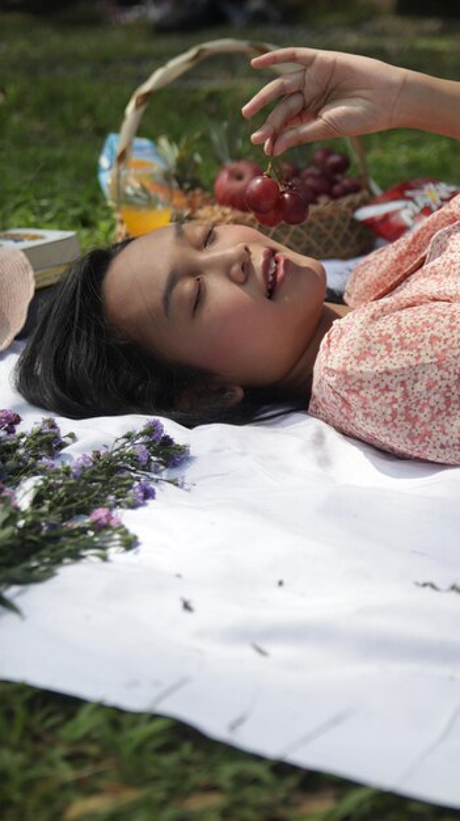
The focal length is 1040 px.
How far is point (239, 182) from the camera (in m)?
4.352
